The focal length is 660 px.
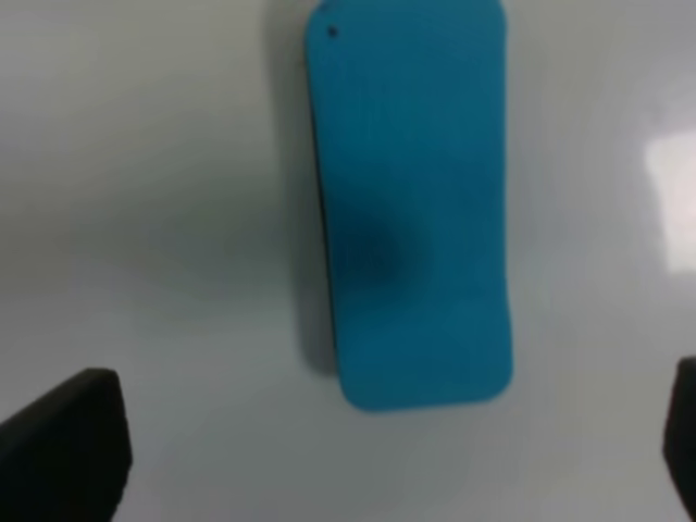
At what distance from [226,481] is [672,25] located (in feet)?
0.679

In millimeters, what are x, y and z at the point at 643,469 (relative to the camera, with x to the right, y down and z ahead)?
(107, 75, 245)

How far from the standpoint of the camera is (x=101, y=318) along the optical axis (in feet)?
0.691

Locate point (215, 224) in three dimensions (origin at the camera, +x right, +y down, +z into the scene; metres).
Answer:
(-0.044, -0.013, 0.209)

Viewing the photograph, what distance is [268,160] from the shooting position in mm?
206

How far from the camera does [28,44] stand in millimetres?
192

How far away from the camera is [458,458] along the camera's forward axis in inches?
9.29

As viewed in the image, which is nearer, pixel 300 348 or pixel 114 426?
pixel 114 426

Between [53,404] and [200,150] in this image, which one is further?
[200,150]

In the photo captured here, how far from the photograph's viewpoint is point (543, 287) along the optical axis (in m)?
0.225

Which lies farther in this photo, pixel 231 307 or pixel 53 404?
pixel 231 307

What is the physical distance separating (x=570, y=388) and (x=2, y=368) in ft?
0.623

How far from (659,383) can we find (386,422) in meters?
0.100

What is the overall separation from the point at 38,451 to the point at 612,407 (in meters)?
0.200

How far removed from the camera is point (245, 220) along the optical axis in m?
0.210

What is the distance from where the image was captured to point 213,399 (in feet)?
0.727

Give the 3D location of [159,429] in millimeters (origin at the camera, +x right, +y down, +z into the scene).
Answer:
(-65, 55, 223)

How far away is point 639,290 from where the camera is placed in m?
0.229

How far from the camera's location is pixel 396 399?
0.685 ft
